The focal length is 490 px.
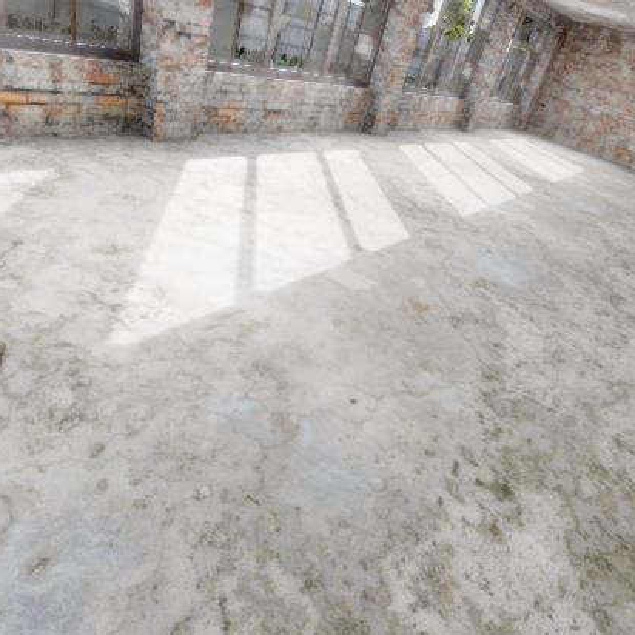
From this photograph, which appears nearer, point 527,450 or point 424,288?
point 527,450

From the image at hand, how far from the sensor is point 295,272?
11.4 feet

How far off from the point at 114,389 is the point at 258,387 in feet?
2.08

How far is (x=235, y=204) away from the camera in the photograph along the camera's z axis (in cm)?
424

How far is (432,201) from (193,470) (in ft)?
15.9

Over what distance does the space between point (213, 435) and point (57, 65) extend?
154 inches

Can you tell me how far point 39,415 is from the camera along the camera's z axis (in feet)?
6.32

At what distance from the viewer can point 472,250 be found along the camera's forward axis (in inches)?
188

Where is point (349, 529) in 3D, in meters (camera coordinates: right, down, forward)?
(0.12, 0.78, 1.86)

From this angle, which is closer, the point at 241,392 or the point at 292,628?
the point at 292,628

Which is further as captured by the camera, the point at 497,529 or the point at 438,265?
the point at 438,265

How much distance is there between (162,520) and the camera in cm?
170

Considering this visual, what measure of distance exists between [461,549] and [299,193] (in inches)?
148

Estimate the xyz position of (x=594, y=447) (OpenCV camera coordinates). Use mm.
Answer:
(1462, 682, 2644)

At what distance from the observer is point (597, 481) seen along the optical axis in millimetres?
2427

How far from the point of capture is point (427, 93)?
394 inches

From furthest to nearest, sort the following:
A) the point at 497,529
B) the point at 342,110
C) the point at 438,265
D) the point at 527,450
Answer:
the point at 342,110 → the point at 438,265 → the point at 527,450 → the point at 497,529

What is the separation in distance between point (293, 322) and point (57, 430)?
1388 mm

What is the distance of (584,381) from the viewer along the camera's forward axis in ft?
10.5

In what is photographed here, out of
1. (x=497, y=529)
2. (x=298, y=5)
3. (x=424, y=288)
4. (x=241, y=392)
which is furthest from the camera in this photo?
(x=298, y=5)

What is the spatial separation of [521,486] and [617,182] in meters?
11.2

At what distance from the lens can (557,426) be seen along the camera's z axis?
2721 mm

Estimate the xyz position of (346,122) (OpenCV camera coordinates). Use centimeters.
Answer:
(48, -326, 806)
